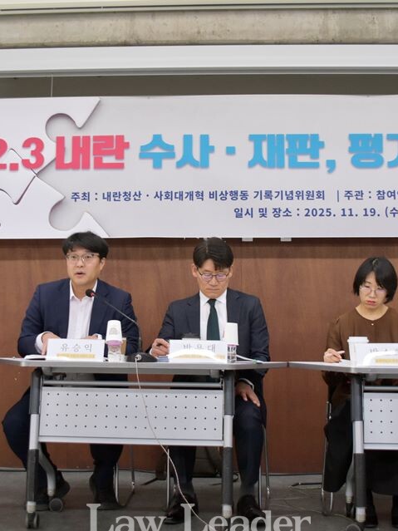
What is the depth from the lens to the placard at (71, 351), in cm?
342.0
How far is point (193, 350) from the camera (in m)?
3.318
